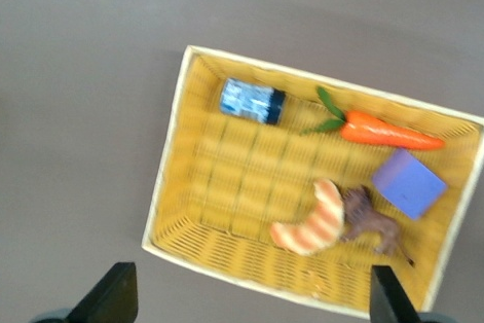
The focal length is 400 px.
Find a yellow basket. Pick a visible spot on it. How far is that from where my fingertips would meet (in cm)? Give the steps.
Where the fingertips would meet: pixel (257, 273), depth ≈ 16.4 cm
Yellow basket: pixel (234, 176), depth ≈ 56.8 cm
Ahead = object depth - fingertip depth = 56.8 - 16.4 = 40.4 cm
Right of the fingertips ≈ -5.9 cm
Down from the fingertips ≈ 0.8 cm
Distance = sqrt(ahead^2 + right^2 + down^2) = sqrt(40.4^2 + (-5.9)^2 + 0.8^2) = 40.8 cm
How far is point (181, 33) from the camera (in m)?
0.55
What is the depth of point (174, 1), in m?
0.54
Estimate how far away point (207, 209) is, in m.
0.58
